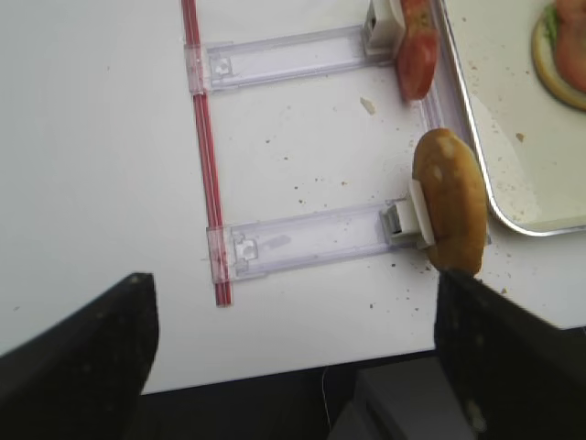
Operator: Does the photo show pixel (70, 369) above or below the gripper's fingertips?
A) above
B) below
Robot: B)
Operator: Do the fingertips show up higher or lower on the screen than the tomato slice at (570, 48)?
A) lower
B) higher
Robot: A)
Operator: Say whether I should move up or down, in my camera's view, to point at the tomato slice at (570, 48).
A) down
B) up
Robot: B)
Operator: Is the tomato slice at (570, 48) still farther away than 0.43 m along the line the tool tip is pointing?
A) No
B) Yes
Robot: A)
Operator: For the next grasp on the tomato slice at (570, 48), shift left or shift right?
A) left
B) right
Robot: B)
